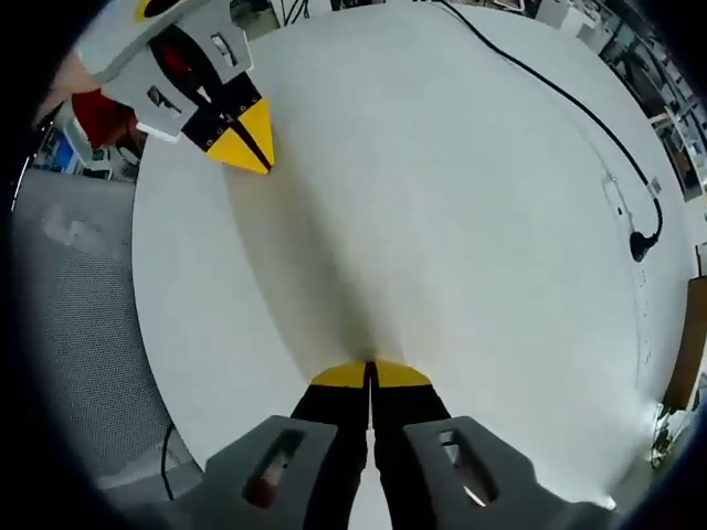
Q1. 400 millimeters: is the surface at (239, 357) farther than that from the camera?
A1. no

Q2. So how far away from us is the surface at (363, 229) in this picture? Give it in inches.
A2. The camera is 6.5 inches from the surface at (363, 229).

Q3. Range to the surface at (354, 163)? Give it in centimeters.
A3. It's about 17.3 centimeters away.

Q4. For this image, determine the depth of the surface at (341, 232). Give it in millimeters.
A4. Estimated at 166 millimeters.

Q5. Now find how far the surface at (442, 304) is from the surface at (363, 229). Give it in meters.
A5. 0.076 meters

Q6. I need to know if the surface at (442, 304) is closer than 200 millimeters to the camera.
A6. yes

